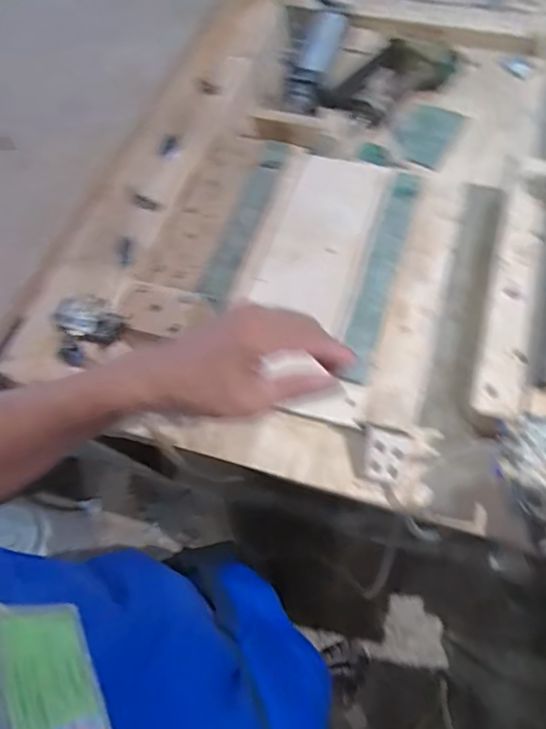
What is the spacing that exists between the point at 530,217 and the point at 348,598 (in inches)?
41.44

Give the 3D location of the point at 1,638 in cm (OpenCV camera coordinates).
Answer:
(-11.7, 11.9, 27.1)

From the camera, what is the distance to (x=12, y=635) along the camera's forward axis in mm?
279

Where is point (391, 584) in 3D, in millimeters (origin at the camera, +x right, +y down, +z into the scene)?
(308, 539, 1336)

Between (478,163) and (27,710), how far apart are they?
0.857 meters

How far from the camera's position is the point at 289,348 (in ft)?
1.332

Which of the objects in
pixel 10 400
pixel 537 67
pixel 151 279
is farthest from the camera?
pixel 537 67

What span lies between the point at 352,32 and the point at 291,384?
84.4cm

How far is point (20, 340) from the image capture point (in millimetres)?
706

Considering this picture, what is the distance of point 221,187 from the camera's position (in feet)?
2.674

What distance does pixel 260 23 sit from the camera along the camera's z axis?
88.3 cm

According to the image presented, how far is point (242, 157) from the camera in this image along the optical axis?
0.842 meters

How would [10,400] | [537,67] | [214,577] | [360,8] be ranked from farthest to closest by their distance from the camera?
[360,8], [537,67], [214,577], [10,400]

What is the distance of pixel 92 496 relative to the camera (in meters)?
1.620

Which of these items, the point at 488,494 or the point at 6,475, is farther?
the point at 488,494

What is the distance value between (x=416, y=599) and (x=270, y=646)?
918mm

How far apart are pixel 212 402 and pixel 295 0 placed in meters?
0.926

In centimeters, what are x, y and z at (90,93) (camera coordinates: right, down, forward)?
(-27.5, -42.7, 83.9)

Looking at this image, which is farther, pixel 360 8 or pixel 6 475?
pixel 360 8

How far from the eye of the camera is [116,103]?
84.7 cm

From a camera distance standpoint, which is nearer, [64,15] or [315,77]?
[315,77]

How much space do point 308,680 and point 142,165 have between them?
2.328 feet

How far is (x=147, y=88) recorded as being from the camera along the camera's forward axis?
2.780 feet
